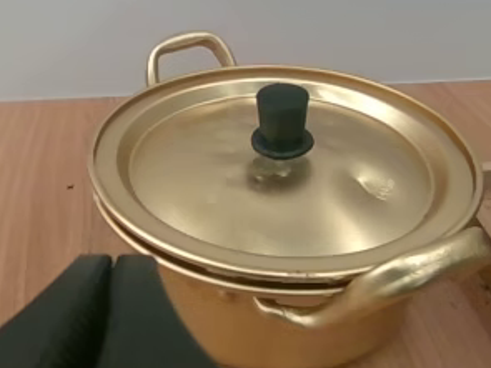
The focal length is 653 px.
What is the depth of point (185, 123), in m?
0.32
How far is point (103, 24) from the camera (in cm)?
47.1
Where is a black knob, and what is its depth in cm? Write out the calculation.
Location: (281, 122)
Edge pixels: (281, 83), (281, 159)
Apparent size = 159 - 83 = 76 px
Real size ≈ 3.2 cm
Distance from the camera = focal length × real size / apparent size = 653 × 3.2 / 76 = 27.5 cm
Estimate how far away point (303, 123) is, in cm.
28.0
